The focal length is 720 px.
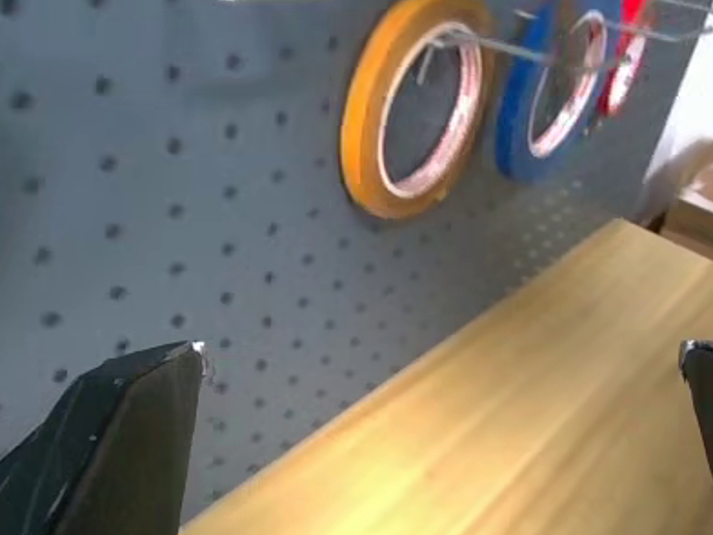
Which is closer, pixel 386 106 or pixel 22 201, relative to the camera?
pixel 22 201

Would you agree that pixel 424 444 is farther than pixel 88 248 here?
Yes

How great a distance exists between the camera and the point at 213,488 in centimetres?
35.6

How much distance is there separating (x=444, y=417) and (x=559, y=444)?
0.073 metres

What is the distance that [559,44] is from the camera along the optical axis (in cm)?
41.3

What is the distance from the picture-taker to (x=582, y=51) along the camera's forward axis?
1.435 feet

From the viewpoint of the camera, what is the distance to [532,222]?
52.5cm

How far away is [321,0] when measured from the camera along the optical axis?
10.33 inches

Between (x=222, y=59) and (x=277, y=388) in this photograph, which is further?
(x=277, y=388)

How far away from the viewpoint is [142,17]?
8.31 inches

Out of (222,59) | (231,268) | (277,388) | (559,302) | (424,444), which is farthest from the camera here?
(559,302)

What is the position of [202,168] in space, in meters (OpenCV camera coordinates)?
(-0.054, -0.035, 0.255)

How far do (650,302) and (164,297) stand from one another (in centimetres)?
44.6

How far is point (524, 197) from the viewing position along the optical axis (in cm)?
49.2

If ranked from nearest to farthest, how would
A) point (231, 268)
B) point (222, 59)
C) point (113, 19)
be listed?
1. point (113, 19)
2. point (222, 59)
3. point (231, 268)

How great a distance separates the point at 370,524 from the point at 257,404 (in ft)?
0.284

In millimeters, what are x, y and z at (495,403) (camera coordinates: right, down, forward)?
(89, 87, 452)

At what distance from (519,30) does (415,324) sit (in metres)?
0.182

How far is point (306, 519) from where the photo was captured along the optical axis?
360 mm

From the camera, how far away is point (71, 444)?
7.1 centimetres

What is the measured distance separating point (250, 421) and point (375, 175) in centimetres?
13.6

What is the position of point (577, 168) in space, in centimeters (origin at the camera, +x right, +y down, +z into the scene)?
(17.0, -7.6, 54.7)

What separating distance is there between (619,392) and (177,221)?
34.7 centimetres
